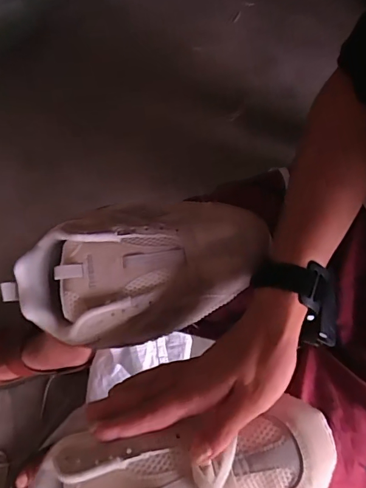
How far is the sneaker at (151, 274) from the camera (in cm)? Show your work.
Edge pixels: (1, 284), (261, 261)
Physical span across the view ≈ 25.8 cm
Span in pixels = √((261 − 1)² + (284 − 261)²) = 261 px
Focal length ≈ 420 px
Distance = focal length × physical span ÷ span in pixels = 420 × 25.8 ÷ 261 = 41.5 cm
